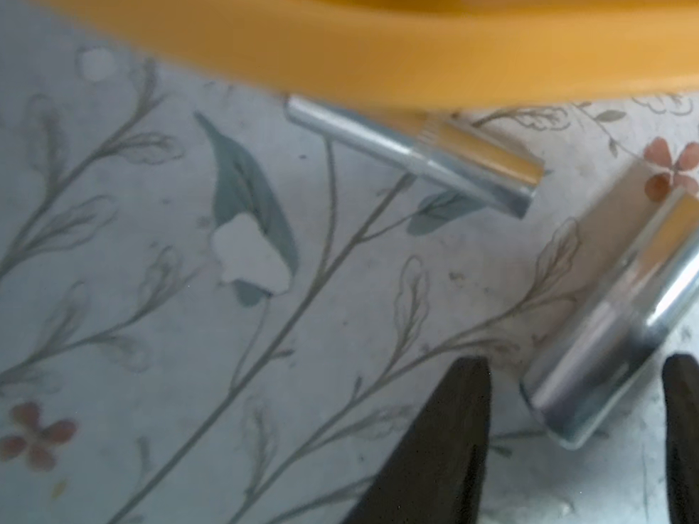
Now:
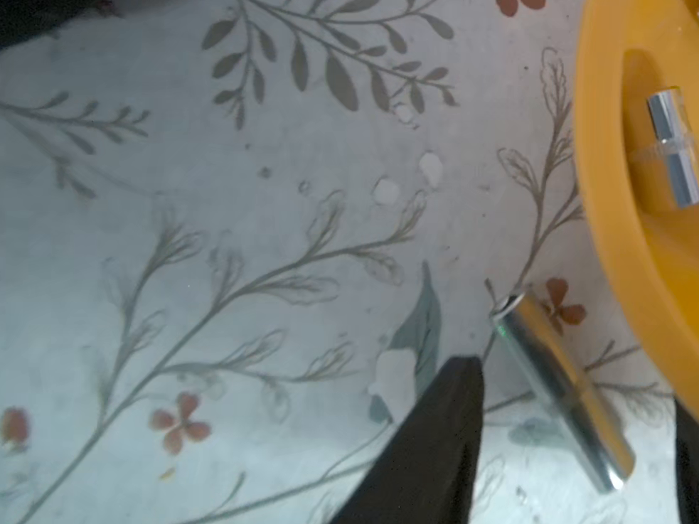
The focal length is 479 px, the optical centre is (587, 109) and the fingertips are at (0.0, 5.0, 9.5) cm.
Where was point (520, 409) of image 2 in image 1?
[405, 197]
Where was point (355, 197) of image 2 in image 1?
[62, 92]
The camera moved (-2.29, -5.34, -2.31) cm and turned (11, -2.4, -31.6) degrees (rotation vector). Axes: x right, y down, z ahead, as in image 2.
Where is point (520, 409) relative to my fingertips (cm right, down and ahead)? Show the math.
Match in image 1: (405, 197)
Lens distortion: small
Corrected for the turn = (405, 197) rotated by (-11, 2.4, 31.6) degrees = (377, 182)
Parallax in y = 182 - 409 = -227 px
Pixels from centre = 182 - 109 = 73 px
Depth = (focal length * move down - pixels from centre * move ahead) / parallax = (479 * (-5.34) - 73 * (-2.31)) / (-227) = (-2557.86 - (-168.63)) / (-227) = -2389.23 / (-227) = 10.5 cm
Right of the camera ~ -1.4 cm
Down from the camera ~ 6.2 cm
From the fingertips = (right, down, depth) - fingertips = (-1.4, 6.2, 10.5) - (0.0, 5.0, 9.5) = (-1.4, 1.2, 1.0) cm
Between the fingers? maybe
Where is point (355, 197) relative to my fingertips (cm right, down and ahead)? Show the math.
Match in image 1: (62, 92)
Lens distortion: small
Corrected for the turn = (62, 92) rotated by (-11, 2.4, 31.6) degrees = (179, -69)
Parallax in y = -69 - 197 = -266 px
Pixels from centre = -69 - 109 = -178 px
Depth = (focal length * move down - pixels from centre * move ahead) / parallax = (479 * (-5.34) - (-178) * (-2.31)) / (-266) = (-2557.86 - 411.18) / (-266) = -2969.04 / (-266) = 11.2 cm
Right of the camera ~ -5.4 cm
Down from the camera ~ 1.9 cm
From the fingertips = (right, down, depth) - fingertips = (-5.4, 1.9, 11.2) - (0.0, 5.0, 9.5) = (-5.4, -3.1, 1.7) cm
Between the fingers? no
